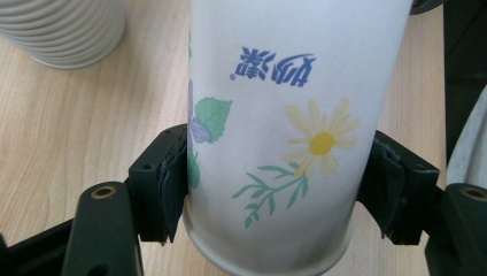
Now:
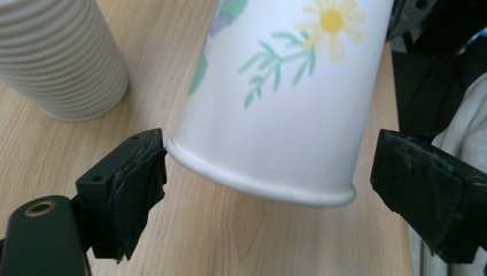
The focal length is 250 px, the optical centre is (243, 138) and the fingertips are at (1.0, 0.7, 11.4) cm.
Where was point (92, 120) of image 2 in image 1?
[88, 66]
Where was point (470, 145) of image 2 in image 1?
out of view
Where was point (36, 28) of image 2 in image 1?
out of view
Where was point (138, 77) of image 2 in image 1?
[136, 15]
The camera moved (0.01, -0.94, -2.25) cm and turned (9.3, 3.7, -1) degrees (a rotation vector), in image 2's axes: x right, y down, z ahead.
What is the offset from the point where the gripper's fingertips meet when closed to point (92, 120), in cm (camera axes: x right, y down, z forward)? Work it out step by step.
Match in image 1: (88, 66)
Lens distortion: small
Corrected for the turn = (88, 66) rotated by (-9.3, -3.7, 1) degrees = (72, 103)
Parallax in x = 72 - 92 = -20 px
Pixels from centre = 72 - 243 = -171 px
Depth = (focal length · move right - pixels from centre · move ahead) / parallax = (250 · 0.01 - (-171) · (-2.25)) / (-20) = (2.5 - 384.75) / (-20) = -382.25 / (-20) = 19.1 cm
Right of the camera = (x - centre x) · depth / focal length = (92 - 243) · 19.1 / 250 = -11.5 cm
Down from the camera = (y - centre y) · depth / focal length = (120 - 138) · 19.1 / 250 = -1.4 cm
From the fingertips = (right, down, depth) - fingertips = (-11.5, -1.4, 19.1) - (1.0, 0.7, 11.4) = (-12.5, -2.1, 7.7) cm
Between the fingers? no
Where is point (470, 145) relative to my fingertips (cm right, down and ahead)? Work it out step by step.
Match in image 1: out of view, so can't triangulate
Depth ≈ 18.7 cm
Right of the camera = (x - centre x) · depth / focal length = (470 - 243) · 18.7 / 250 = 17.0 cm
Down from the camera = (y - centre y) · depth / focal length = (145 - 138) · 18.7 / 250 = 0.5 cm
From the fingertips = (right, down, depth) - fingertips = (17.0, 0.5, 18.7) - (1.0, 0.7, 11.4) = (16.0, -0.2, 7.3) cm
Between the fingers? no
